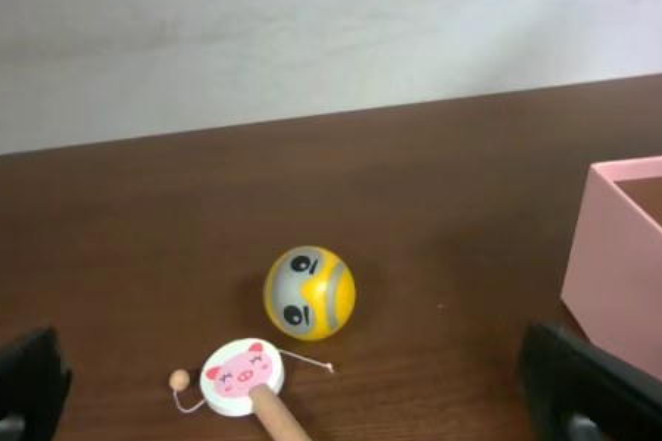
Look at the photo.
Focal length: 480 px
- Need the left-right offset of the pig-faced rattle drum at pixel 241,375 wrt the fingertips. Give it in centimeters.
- Roughly 3 cm to the left for the pig-faced rattle drum at pixel 241,375.
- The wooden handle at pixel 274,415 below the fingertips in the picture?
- Yes.
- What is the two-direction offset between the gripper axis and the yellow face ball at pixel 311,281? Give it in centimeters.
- In the gripper's own frame, pointing the fingers straight at the yellow face ball at pixel 311,281 calls for a shift of 1 cm to the right and 10 cm down.
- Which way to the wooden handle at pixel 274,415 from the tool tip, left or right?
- Left, I think.
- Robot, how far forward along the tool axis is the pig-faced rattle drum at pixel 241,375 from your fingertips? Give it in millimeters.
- That'd be 131 mm.
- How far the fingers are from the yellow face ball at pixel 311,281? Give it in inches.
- 7 in, roughly.
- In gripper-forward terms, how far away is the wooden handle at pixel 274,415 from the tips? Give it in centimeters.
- 10 cm forward.
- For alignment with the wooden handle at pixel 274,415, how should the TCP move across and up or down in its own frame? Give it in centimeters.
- To center the wooden handle at pixel 274,415 on the tool axis, the gripper moves 1 cm to the left and 15 cm down.
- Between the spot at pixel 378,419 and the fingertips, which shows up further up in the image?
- In the image, the fingertips appear further up.
